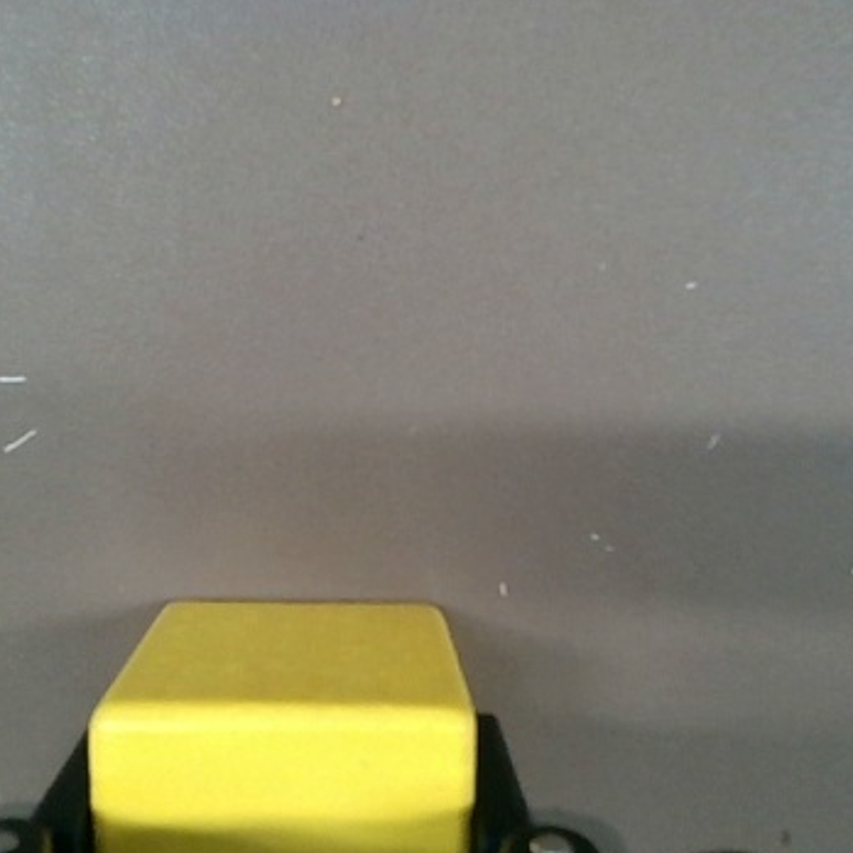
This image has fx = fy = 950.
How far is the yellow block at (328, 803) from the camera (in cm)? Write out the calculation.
Real span ≈ 4.9 cm
Edges: (94, 803), (471, 803)
Span in the image = 471 - 94 = 377 px
Depth = focal length · real span / span in the image = 950 · 4.9 / 377 = 12.3 cm
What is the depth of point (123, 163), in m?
0.16
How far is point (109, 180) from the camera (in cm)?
15.6
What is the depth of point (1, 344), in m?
0.16
